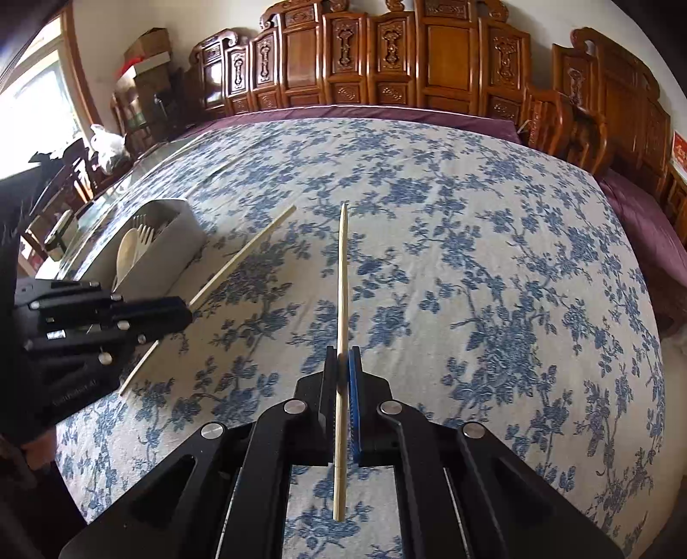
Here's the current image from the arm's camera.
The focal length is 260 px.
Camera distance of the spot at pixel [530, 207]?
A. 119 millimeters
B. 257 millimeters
B
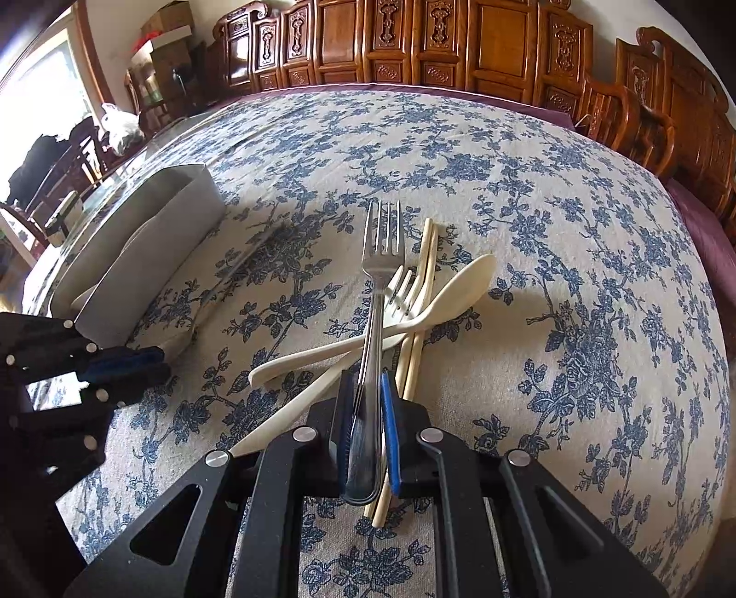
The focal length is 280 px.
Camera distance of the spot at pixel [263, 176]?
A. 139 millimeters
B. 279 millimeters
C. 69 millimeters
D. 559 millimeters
B
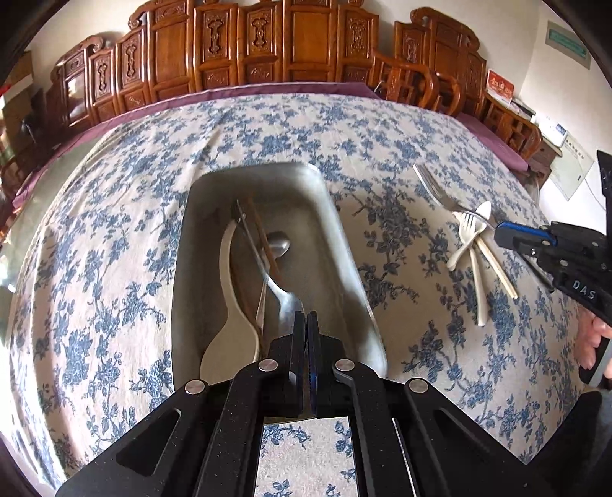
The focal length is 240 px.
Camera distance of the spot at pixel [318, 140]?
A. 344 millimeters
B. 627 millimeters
A
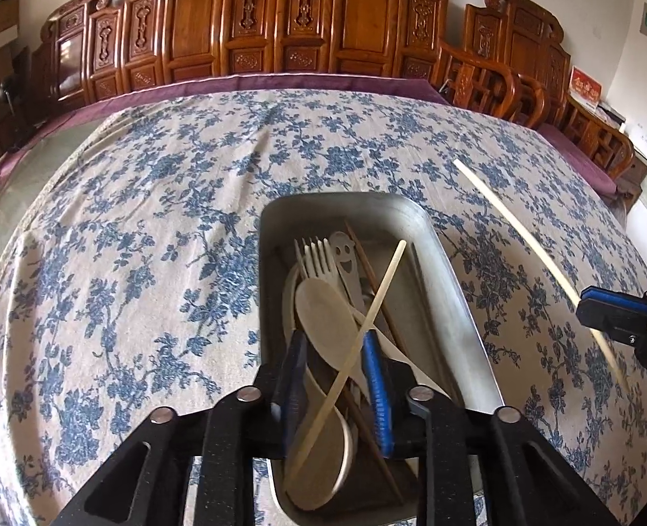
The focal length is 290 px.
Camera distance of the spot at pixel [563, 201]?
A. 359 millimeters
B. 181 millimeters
A
